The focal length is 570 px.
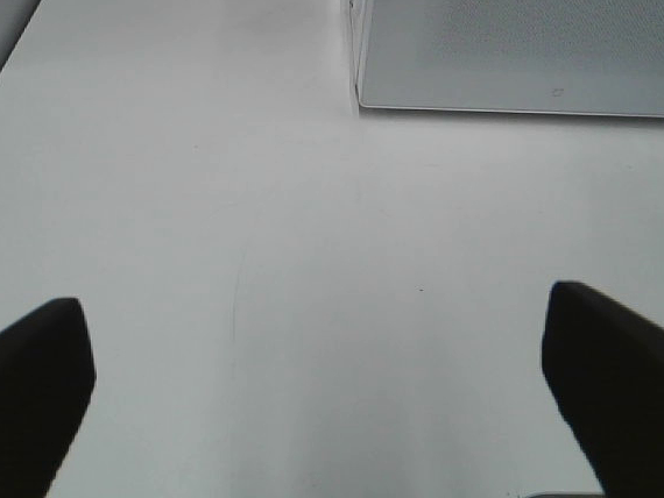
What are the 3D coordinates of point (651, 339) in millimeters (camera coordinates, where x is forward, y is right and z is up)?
(97, 52, -15)

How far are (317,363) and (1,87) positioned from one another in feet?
1.325

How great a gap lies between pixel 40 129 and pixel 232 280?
0.786 ft

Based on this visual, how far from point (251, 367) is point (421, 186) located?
212 mm

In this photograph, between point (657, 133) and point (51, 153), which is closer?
point (51, 153)

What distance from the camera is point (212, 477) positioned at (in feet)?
1.119

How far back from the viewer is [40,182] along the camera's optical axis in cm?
46.5

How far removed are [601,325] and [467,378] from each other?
0.295 meters

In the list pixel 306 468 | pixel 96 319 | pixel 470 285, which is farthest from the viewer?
pixel 470 285

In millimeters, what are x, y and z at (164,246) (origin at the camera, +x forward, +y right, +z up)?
(436, -127, 2)

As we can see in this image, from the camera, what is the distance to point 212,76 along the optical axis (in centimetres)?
56.1

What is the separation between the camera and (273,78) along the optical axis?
22.22 inches

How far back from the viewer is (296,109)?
539 millimetres

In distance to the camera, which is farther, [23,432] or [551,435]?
[551,435]

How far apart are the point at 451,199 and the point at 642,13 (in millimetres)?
208

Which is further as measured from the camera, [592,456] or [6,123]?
[6,123]

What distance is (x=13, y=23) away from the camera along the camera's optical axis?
22.78 inches

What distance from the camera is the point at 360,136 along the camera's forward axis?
20.50 inches

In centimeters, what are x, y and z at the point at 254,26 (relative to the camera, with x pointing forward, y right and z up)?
(61.8, -8.5, 24.5)

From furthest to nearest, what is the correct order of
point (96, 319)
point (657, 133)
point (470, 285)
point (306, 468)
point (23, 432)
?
point (657, 133) → point (470, 285) → point (96, 319) → point (306, 468) → point (23, 432)

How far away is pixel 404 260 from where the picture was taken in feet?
1.449

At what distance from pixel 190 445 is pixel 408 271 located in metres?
0.193

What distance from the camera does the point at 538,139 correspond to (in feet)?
1.744
